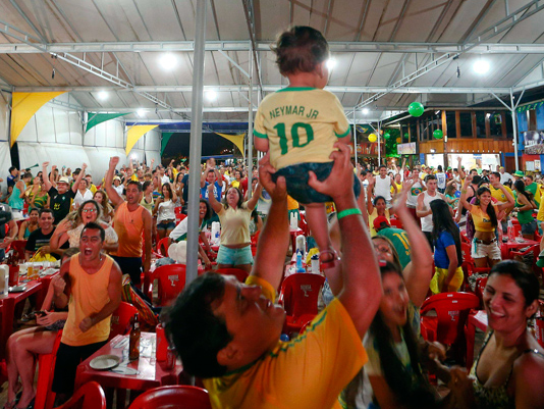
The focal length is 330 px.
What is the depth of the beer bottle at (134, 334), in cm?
217.2
